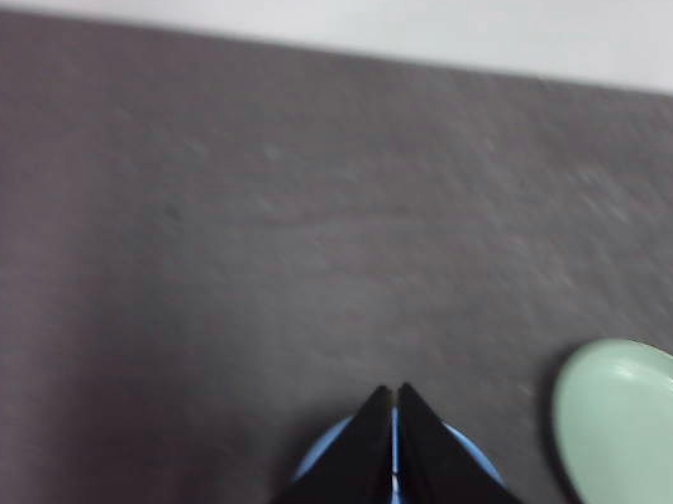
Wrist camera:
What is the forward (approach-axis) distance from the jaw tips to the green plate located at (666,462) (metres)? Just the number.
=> 0.285
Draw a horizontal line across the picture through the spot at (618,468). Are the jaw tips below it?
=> no
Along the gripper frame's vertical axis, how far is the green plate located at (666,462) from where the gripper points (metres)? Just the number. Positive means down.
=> 0.250
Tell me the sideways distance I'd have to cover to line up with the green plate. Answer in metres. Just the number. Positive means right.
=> 0.222
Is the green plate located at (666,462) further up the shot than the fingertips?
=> no
